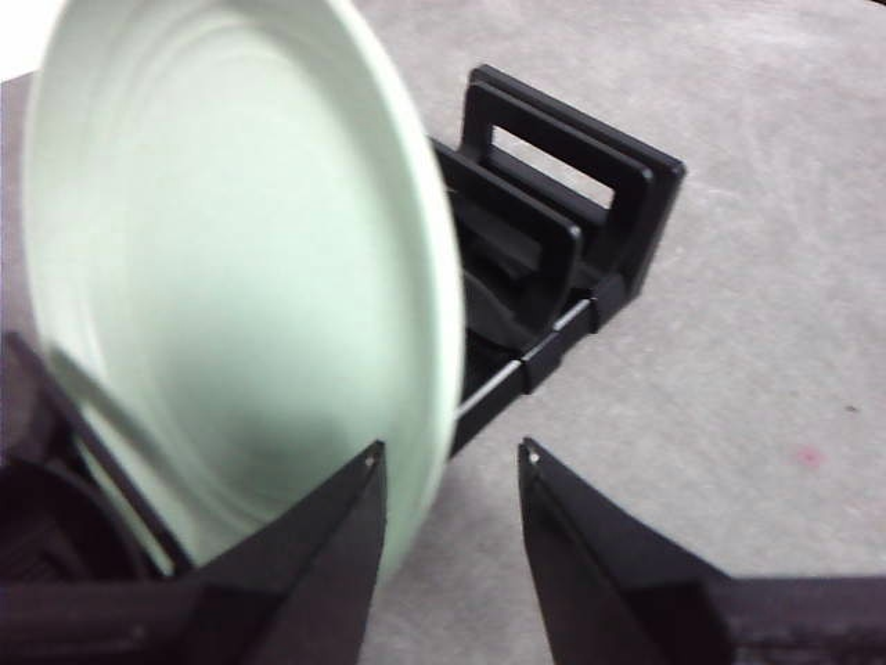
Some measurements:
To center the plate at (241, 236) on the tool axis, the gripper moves 61 millimeters left and 34 millimeters up.
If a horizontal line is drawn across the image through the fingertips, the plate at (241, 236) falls above it.
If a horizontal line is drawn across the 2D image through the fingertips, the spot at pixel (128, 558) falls below it.
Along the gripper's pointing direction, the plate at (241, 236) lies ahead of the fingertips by 71 millimeters.
